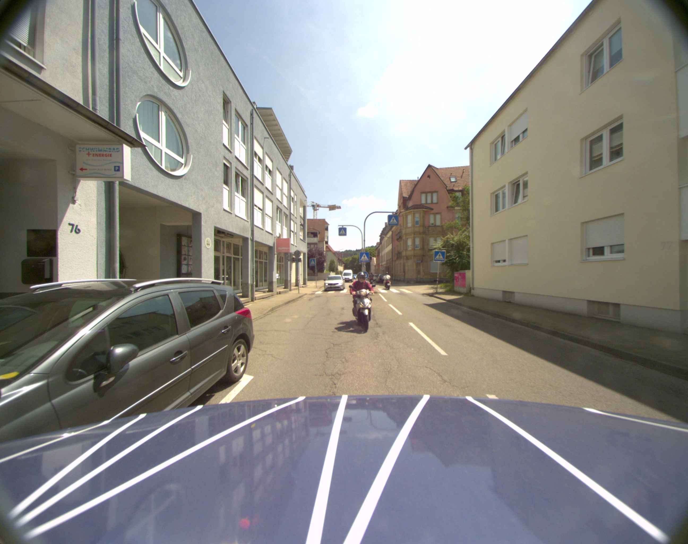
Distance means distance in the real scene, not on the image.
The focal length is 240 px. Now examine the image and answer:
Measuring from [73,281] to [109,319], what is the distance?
4.21 metres

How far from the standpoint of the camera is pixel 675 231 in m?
5.61

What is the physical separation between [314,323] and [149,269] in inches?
256

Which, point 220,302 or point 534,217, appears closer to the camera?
point 220,302

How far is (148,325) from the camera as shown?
2255 millimetres

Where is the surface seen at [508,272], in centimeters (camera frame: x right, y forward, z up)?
(796, 1180, 10)

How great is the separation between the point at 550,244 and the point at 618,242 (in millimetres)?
2307

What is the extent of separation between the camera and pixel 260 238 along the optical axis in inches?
562

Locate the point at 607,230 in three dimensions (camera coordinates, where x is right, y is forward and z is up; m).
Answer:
(7.87, 7.24, 1.31)

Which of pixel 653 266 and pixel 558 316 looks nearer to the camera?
pixel 653 266

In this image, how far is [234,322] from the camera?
3696 mm

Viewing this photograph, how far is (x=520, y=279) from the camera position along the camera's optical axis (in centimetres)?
1099

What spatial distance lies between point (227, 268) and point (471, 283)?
49.9ft

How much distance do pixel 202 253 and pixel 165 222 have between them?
5.72 feet

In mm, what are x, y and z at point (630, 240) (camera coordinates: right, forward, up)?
(7703, 6530, 928)

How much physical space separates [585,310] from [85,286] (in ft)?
44.2

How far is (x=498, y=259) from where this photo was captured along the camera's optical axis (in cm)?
1278

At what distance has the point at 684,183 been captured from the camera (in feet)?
18.1

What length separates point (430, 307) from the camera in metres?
12.0

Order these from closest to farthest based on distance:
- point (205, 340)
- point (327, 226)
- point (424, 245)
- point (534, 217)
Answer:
point (205, 340) → point (534, 217) → point (424, 245) → point (327, 226)

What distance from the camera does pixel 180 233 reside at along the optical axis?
32.9 feet

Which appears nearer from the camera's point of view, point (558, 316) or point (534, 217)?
point (558, 316)

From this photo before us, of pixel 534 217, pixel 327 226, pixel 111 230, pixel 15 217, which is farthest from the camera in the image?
pixel 327 226
